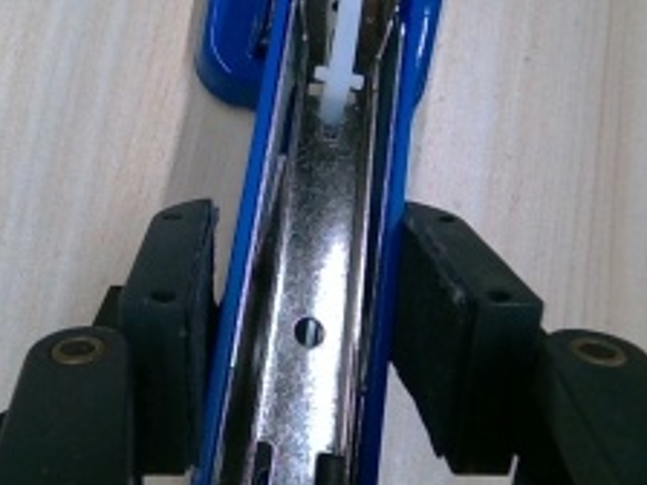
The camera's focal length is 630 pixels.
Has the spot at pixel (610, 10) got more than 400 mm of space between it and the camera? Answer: no
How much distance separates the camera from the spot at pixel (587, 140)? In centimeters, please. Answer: approx. 15.6 cm
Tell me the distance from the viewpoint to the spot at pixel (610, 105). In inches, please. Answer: approx. 6.3 in
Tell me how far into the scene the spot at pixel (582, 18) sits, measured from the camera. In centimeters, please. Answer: approx. 16.2 cm
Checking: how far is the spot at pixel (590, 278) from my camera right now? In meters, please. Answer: approx. 0.149 m
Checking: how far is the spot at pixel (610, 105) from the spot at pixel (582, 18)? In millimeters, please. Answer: approx. 23 mm
